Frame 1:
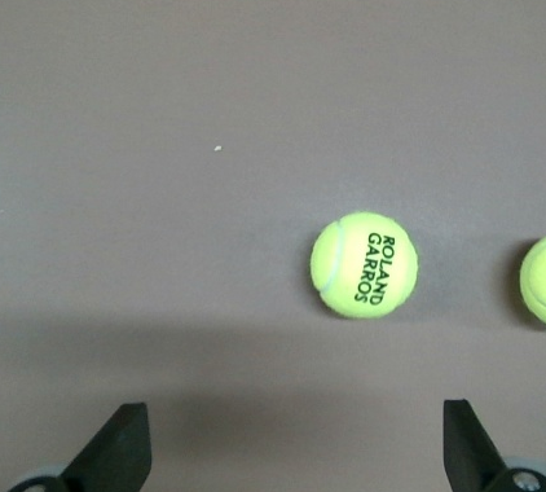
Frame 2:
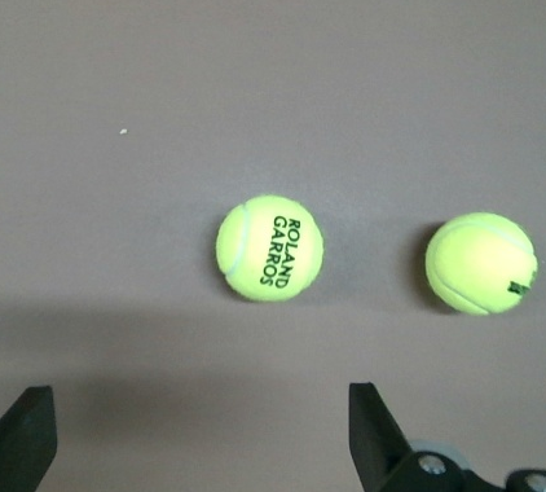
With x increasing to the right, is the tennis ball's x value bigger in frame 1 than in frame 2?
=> yes
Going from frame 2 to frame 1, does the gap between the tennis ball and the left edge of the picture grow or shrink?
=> grow
